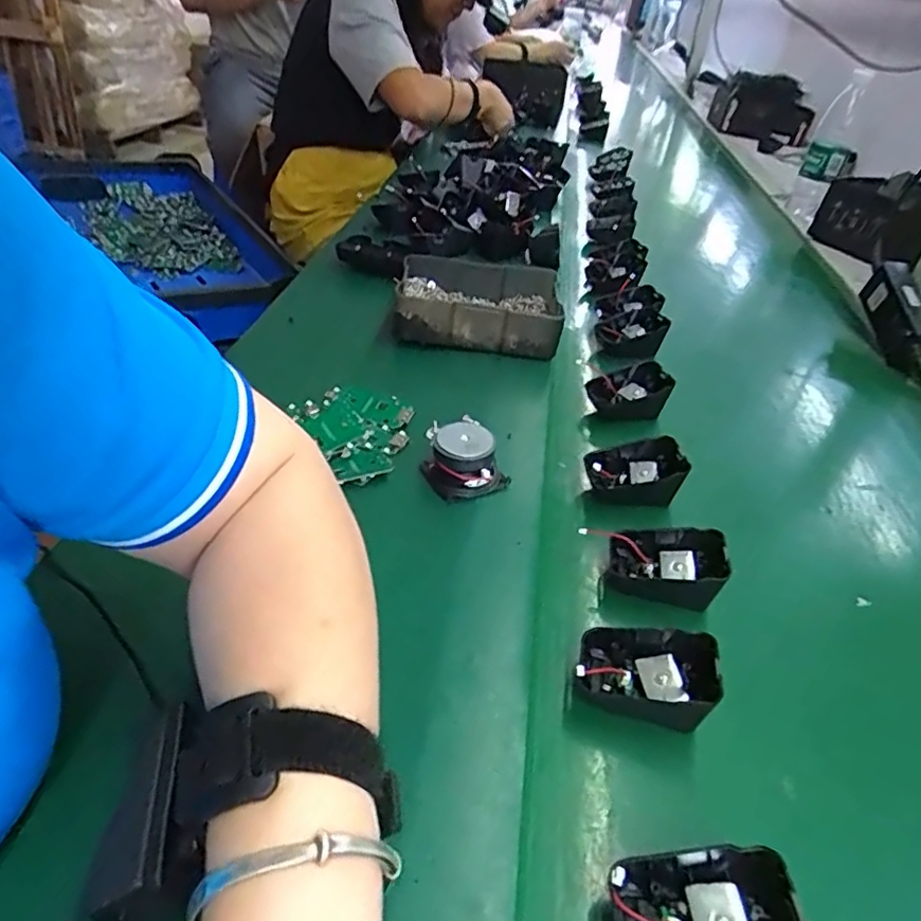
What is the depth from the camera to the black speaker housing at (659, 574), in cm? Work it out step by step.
Edges: (604, 572), (731, 572)
Physical span parallel to the image plane ≈ 8.1 cm
Span in the image = 731 - 604 = 127 px
Focal length ≈ 640 px
Distance = focal length × physical span / span in the image = 640 × 8.1 / 127 = 40.8 cm
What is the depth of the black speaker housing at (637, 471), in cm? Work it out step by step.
Edges: (584, 467), (691, 467)
Physical span parallel to the image plane ≈ 8.0 cm
Span in the image = 691 - 584 = 107 px
Distance = focal length × physical span / span in the image = 640 × 8.0 / 107 = 47.9 cm
